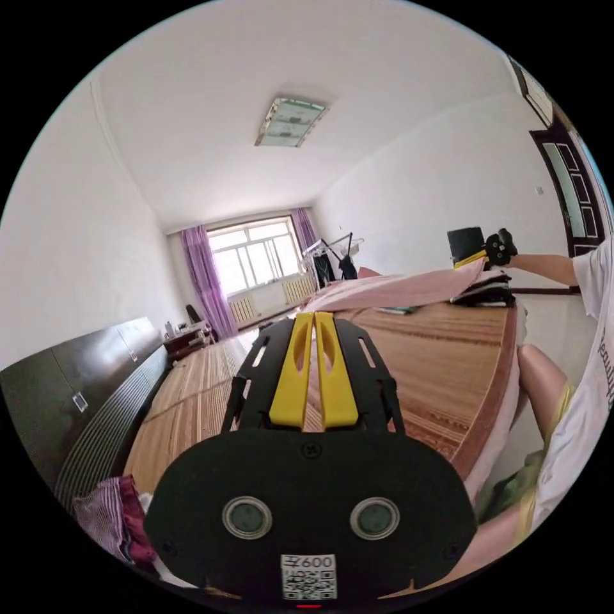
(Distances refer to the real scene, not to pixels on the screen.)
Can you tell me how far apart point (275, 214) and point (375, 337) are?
5.226m

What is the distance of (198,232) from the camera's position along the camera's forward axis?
3945 millimetres

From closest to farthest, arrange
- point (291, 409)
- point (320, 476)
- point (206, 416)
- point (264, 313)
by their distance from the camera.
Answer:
point (320, 476) < point (291, 409) < point (206, 416) < point (264, 313)

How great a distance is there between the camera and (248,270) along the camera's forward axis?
4897 millimetres

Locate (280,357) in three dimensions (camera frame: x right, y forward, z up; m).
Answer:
(-0.015, 0.089, -0.022)

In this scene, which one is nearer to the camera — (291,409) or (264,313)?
(291,409)

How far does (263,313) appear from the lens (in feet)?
16.415

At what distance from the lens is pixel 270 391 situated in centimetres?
7.2

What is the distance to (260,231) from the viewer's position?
4.969 metres

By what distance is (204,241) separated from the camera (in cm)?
406.8

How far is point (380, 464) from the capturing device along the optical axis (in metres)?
0.041

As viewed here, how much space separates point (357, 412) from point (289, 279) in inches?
212.62

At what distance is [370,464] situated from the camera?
0.041 metres

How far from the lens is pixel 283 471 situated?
4.0 centimetres

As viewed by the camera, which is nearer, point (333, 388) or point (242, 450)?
point (242, 450)

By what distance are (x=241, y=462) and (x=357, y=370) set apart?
0.062 metres

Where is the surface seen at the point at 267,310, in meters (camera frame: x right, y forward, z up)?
(-1.253, 5.046, 0.092)

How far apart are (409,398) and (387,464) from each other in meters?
0.649

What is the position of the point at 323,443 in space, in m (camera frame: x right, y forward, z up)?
(0.004, 0.048, -0.041)

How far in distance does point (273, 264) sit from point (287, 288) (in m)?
0.823

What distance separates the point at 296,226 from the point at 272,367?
584.3 centimetres

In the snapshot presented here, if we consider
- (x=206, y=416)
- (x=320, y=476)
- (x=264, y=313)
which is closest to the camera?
(x=320, y=476)

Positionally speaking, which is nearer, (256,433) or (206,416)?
(256,433)
